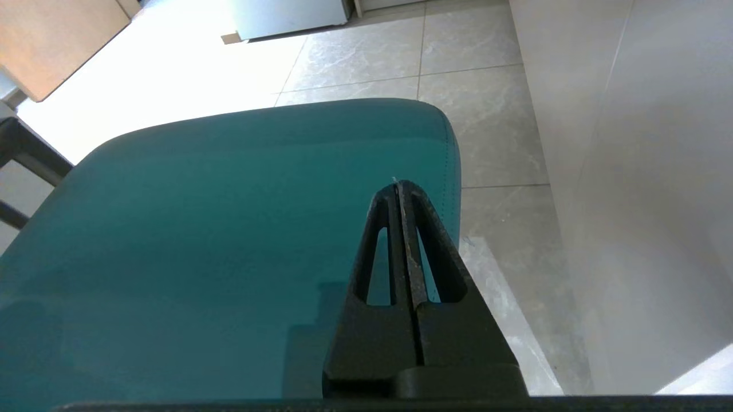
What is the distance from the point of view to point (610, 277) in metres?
0.52

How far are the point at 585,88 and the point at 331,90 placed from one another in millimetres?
966

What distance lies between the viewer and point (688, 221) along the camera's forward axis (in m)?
0.34

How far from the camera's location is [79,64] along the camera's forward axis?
2231 mm

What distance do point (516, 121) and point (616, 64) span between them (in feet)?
1.99

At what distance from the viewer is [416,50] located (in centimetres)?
147.2

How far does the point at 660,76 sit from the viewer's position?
1.304 ft

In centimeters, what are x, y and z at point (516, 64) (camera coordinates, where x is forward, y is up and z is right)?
(128.1, 50.3, 53.1)

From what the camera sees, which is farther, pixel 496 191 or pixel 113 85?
pixel 113 85

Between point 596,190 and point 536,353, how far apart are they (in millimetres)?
342

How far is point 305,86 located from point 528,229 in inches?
40.84

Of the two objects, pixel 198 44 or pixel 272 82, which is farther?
pixel 198 44

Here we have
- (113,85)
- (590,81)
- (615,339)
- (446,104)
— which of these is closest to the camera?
(615,339)

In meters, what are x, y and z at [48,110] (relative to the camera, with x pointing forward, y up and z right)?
(1.852, 0.497, -1.629)

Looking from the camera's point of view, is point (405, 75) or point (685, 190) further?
point (405, 75)

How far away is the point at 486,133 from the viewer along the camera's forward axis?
43.68 inches

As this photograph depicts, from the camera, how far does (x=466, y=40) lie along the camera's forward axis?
4.718 feet

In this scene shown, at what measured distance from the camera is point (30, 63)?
2.01 metres

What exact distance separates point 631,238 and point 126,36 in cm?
270.7

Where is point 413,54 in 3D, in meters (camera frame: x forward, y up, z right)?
(1.461, 0.614, 0.188)

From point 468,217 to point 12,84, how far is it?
8.040ft

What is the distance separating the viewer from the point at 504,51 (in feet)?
4.39

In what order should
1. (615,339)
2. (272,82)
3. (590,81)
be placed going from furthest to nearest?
(272,82), (590,81), (615,339)
